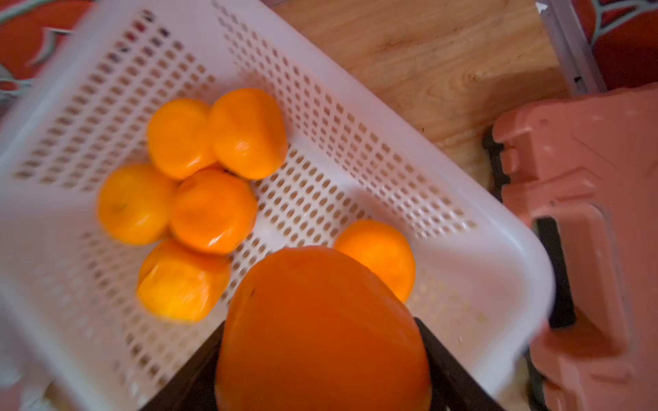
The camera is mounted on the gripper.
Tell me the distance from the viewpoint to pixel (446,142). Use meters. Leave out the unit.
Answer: 0.243
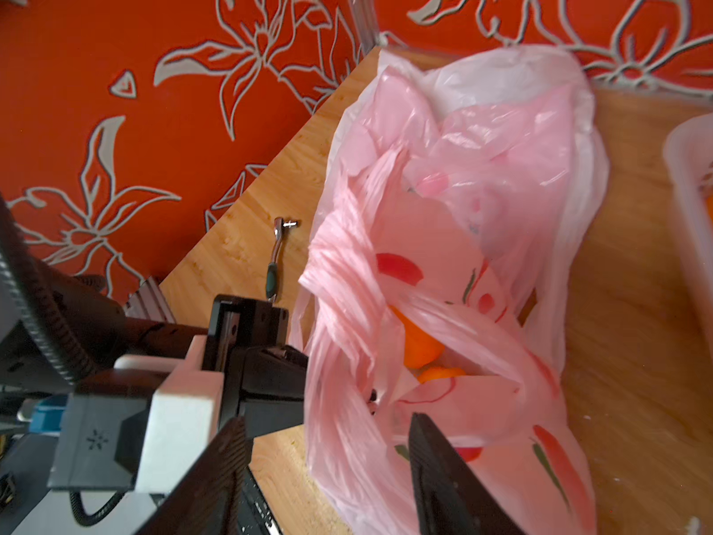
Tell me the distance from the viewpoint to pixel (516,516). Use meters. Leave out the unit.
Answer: 0.160
